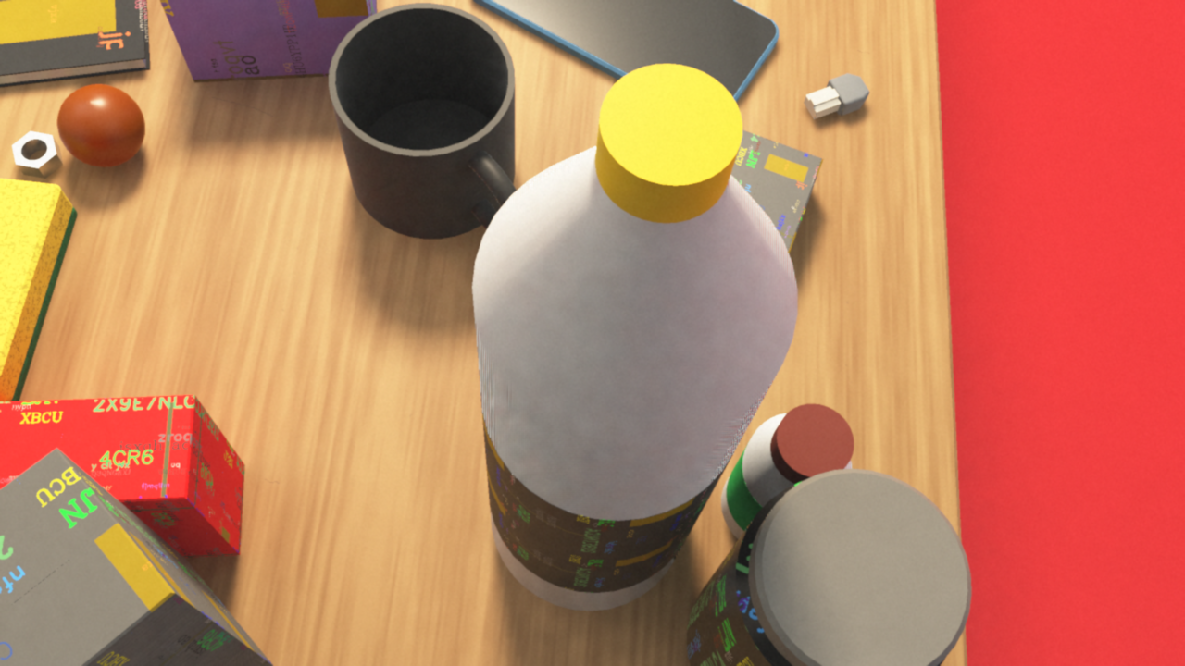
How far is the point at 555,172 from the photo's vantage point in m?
0.297

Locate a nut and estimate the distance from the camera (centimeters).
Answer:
[33,146], 58.2 centimeters

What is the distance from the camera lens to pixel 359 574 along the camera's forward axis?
511mm

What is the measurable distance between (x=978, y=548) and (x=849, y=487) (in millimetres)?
855

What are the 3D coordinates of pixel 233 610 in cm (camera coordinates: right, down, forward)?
(-15.4, 11.9, 50.1)

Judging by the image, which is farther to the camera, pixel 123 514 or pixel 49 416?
pixel 49 416

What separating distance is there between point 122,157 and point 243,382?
0.129 meters

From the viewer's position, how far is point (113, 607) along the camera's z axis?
0.347m

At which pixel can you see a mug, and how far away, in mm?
(427, 104), 606 mm

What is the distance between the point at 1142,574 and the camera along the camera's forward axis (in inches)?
45.93

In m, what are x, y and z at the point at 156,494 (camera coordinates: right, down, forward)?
(-0.159, 0.059, 0.428)

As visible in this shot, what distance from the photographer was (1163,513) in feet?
3.916

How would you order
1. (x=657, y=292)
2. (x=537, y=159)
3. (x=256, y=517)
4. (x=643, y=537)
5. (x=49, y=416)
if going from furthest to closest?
1. (x=537, y=159)
2. (x=256, y=517)
3. (x=49, y=416)
4. (x=643, y=537)
5. (x=657, y=292)

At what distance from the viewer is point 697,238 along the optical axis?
0.262 metres

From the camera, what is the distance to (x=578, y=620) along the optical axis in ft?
1.668

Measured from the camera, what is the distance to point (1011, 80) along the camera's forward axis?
140.3cm

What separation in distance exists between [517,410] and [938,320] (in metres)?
0.326

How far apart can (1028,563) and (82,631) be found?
3.335 feet
